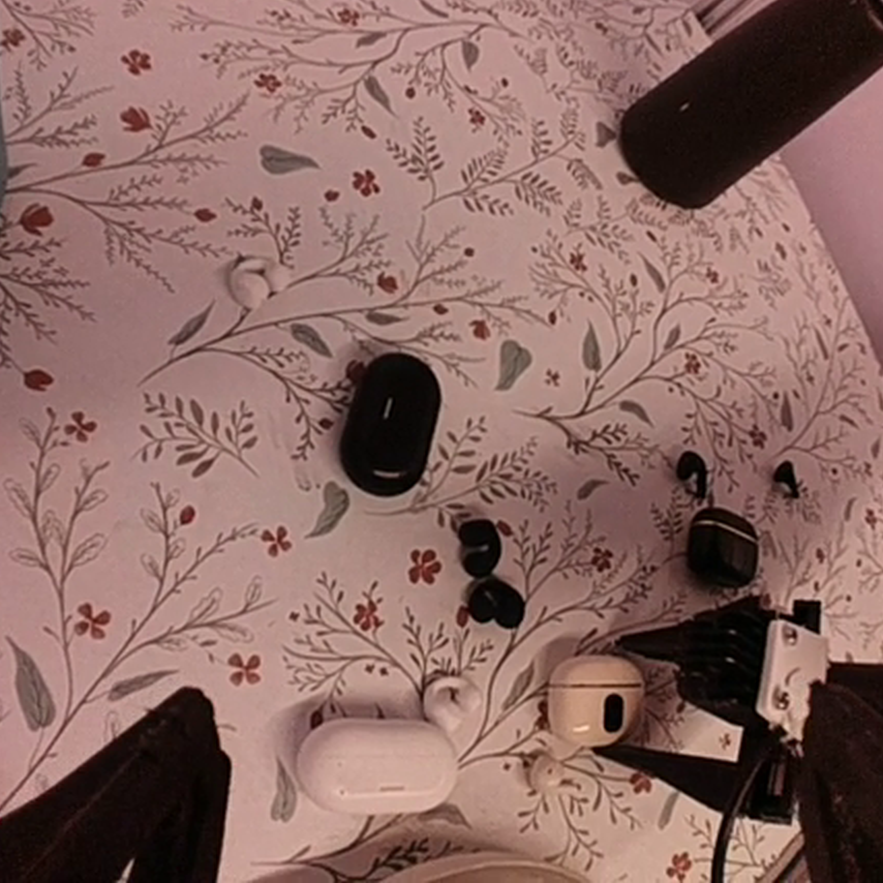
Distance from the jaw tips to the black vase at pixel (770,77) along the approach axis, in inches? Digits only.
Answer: 15.4
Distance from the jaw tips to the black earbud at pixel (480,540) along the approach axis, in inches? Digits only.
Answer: 7.5
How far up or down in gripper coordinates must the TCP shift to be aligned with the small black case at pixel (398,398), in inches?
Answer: 2.0 down
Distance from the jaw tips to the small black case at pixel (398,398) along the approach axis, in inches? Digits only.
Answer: 8.1
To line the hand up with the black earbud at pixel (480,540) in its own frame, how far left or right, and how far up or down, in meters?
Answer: 0.014 left; 0.116 down
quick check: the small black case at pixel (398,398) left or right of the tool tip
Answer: left
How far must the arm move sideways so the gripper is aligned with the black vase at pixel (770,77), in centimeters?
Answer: 16.8 right
